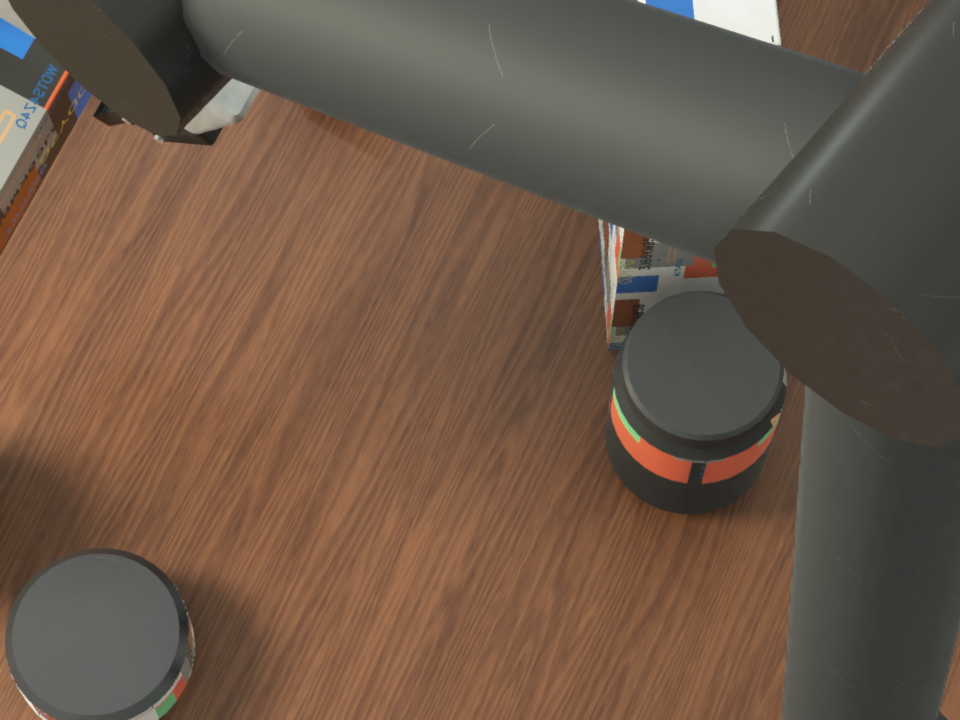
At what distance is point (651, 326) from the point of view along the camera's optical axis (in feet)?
3.790

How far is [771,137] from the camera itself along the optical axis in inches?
24.53

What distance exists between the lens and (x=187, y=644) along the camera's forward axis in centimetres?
117.2

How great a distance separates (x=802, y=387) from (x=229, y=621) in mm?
303

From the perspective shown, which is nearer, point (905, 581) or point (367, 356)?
point (905, 581)

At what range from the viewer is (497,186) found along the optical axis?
1295 mm

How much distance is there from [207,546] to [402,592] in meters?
0.097

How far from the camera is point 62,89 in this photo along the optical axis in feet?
3.444

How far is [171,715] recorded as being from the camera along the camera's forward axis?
1192 millimetres

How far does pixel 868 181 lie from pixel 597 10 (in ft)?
0.361

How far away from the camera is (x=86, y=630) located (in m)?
1.171

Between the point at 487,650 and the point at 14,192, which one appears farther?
the point at 487,650

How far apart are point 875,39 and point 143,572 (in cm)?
47.3

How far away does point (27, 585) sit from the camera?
46.51 inches

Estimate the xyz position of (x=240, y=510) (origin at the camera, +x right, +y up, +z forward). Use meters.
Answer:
(-0.116, -0.073, 1.230)

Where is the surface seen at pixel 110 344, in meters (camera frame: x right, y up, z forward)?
(-0.183, 0.008, 1.262)

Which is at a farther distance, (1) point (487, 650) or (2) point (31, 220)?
(2) point (31, 220)

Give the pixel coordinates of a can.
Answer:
(100, 639)
